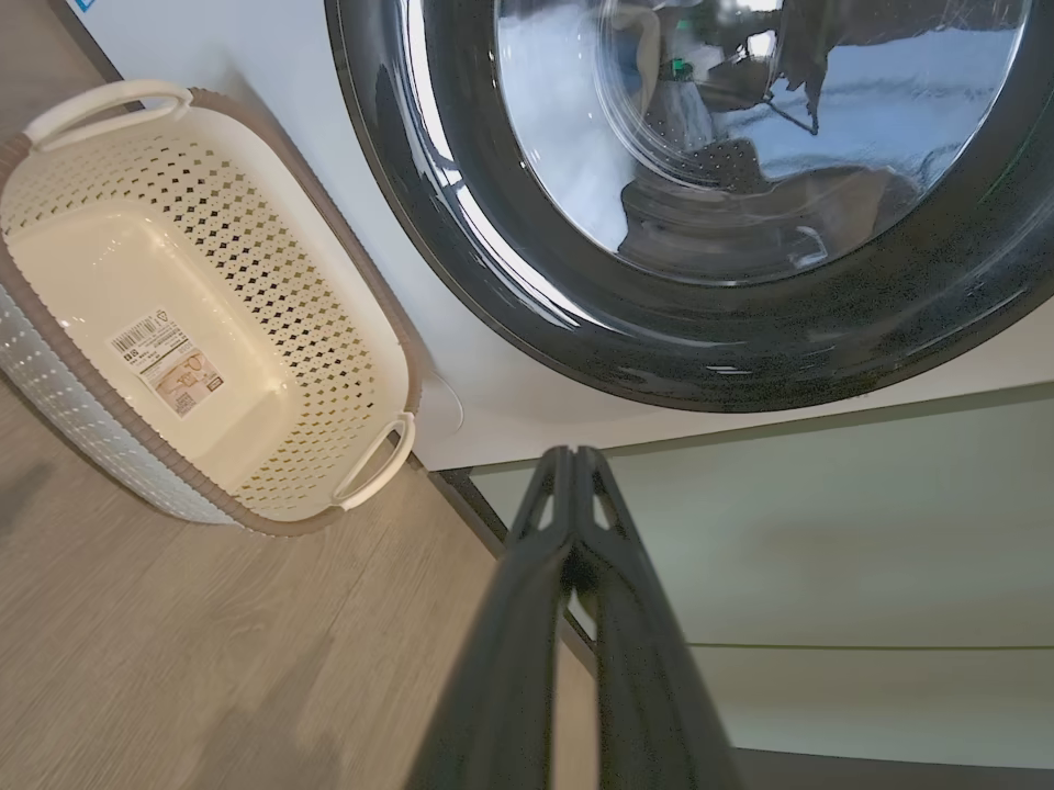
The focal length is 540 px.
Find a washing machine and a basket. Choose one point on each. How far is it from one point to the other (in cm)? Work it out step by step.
Washing machine: pixel (726, 215), depth ≈ 38.7 cm
Basket: pixel (179, 311), depth ≈ 46.5 cm
Offset across the image ≈ 46.1 cm
Depth offset = 46.5 − 38.7 = 7.8 cm
Straight-line distance = √(offset across the image² + depth offset²) = √(46.1² + 7.8²) = 46.8 cm
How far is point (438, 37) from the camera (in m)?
0.349
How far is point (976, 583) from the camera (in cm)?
54.9
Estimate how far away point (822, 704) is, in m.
0.815
